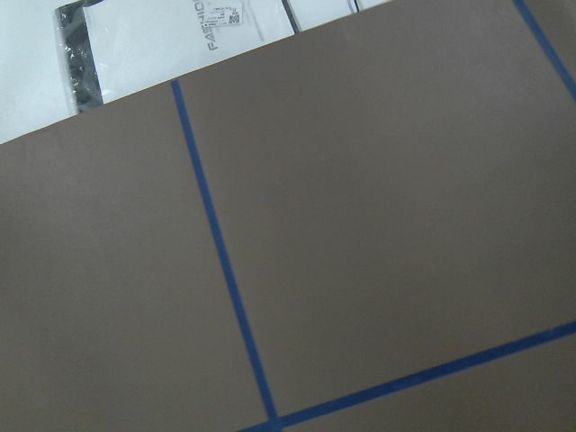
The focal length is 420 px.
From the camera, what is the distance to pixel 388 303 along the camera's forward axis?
400 millimetres

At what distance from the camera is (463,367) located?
37.6cm

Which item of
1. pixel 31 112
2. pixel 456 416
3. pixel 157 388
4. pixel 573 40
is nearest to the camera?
pixel 456 416

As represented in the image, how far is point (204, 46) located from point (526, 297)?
46.6 cm

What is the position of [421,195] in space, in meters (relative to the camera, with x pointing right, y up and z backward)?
(0.135, 0.023, -0.426)

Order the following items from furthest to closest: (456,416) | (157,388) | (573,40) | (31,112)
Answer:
(31,112) → (573,40) → (157,388) → (456,416)

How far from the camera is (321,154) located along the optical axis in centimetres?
44.7

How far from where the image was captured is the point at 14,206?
18.12 inches

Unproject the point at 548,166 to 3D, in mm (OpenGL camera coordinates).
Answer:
(263, 53, -422)

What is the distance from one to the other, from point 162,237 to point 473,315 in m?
0.315

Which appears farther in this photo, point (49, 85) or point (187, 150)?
point (49, 85)

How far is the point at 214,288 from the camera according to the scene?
0.418 m

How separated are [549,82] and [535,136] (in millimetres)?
68

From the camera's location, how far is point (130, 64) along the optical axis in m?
0.527

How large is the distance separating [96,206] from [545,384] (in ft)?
1.543

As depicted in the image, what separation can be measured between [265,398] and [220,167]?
0.775 feet

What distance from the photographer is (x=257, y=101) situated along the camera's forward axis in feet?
1.544

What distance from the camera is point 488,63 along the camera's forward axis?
1.506 ft

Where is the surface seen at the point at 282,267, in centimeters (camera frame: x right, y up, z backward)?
(-0.6, -4.9, -41.8)

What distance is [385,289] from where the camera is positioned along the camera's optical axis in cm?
40.4

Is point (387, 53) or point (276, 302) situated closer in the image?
point (276, 302)

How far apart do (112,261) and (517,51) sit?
493mm

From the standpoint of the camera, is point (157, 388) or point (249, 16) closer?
point (157, 388)
